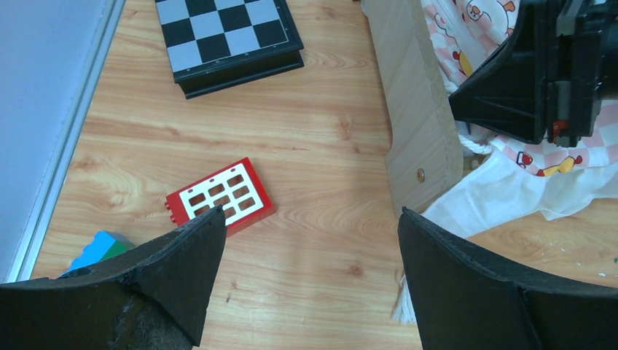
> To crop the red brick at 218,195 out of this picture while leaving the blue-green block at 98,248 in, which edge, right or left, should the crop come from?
right
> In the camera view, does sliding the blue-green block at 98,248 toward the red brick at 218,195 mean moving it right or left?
right
